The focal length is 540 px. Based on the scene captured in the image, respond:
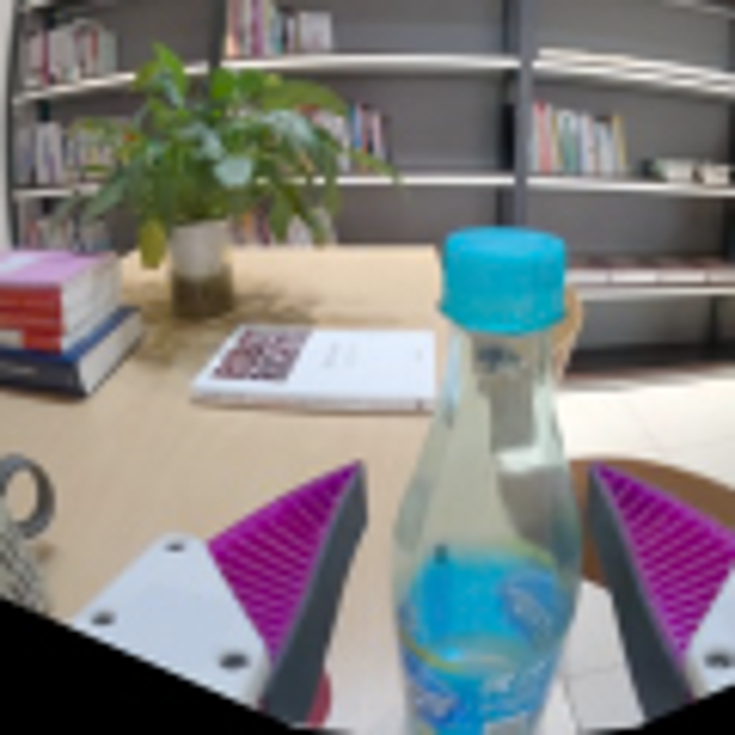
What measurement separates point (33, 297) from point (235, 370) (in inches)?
9.42

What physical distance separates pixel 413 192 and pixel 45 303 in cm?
175.9

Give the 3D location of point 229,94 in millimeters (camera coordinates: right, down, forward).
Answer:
(-191, -336, 610)

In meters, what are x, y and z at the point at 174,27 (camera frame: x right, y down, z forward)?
(-0.882, -1.334, 1.797)

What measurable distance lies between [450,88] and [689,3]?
1143 mm

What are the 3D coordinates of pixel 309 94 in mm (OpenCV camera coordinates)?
(-94, -372, 677)

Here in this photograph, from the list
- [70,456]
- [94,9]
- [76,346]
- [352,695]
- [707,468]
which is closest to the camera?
[352,695]

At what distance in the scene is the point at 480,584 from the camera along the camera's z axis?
0.140 m

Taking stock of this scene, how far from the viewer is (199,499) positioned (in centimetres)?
38.3

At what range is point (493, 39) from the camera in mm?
1748

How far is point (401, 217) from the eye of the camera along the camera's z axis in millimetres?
2085

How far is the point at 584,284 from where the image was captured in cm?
185.3

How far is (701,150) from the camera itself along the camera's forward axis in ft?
6.065

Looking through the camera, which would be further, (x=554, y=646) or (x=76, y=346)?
(x=76, y=346)

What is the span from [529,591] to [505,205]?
2.020m

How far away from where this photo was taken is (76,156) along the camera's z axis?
1880 millimetres

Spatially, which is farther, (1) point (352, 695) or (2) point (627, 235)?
(2) point (627, 235)

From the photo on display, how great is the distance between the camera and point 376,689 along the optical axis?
23.7 centimetres

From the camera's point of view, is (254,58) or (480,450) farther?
(254,58)

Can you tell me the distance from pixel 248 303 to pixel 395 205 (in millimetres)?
1419

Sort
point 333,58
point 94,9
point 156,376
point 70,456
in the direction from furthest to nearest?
point 94,9, point 333,58, point 156,376, point 70,456

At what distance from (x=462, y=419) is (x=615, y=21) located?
2255mm

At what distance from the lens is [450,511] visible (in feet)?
0.450
